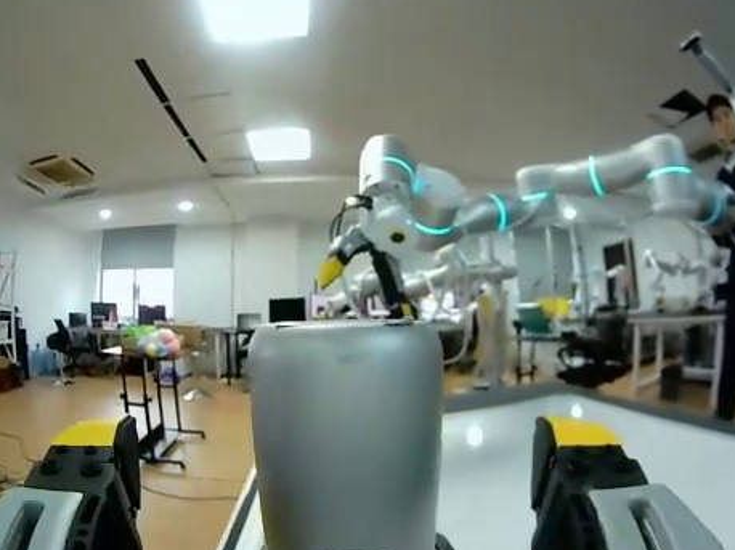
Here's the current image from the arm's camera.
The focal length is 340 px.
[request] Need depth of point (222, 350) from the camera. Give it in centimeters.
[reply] 448.8
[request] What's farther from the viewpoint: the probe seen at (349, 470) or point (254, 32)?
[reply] point (254, 32)
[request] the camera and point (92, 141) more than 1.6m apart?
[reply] yes
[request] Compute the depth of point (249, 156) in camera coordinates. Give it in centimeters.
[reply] 334.0
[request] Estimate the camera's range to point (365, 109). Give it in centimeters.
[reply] 268.2
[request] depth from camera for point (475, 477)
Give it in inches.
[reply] 13.2
